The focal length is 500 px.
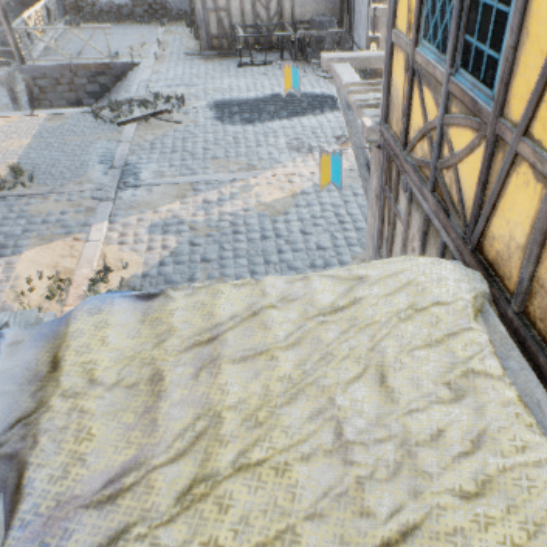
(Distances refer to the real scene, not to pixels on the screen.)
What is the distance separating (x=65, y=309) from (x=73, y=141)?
6.60m

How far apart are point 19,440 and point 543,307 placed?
2720 millimetres

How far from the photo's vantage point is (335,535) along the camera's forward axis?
1.93 meters

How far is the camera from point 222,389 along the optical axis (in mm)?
2553

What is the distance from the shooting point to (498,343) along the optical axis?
273cm

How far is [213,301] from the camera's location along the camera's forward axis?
309 cm

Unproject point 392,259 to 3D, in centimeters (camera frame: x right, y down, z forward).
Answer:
(82, -9, 327)

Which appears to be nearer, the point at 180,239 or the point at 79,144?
the point at 180,239

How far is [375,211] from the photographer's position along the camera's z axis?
6080 mm

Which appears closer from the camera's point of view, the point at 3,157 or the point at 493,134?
the point at 493,134

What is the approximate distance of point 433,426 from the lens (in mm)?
2249

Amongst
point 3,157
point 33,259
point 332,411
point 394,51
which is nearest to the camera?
point 332,411

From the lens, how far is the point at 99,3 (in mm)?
23224

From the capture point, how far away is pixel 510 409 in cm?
228

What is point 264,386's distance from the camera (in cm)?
254

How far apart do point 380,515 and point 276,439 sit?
568 millimetres

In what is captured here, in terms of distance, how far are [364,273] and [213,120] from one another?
11.5 metres

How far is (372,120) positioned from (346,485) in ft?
15.0

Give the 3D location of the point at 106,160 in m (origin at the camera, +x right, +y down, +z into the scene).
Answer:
(-3.75, -2.61, 12.07)

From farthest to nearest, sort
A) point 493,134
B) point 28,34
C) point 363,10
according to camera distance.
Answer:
point 28,34 → point 363,10 → point 493,134

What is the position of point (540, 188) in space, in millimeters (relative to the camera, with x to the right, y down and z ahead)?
(1437, -458, 2496)

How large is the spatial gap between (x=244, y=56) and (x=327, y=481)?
18.1 metres

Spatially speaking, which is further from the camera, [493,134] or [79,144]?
[79,144]
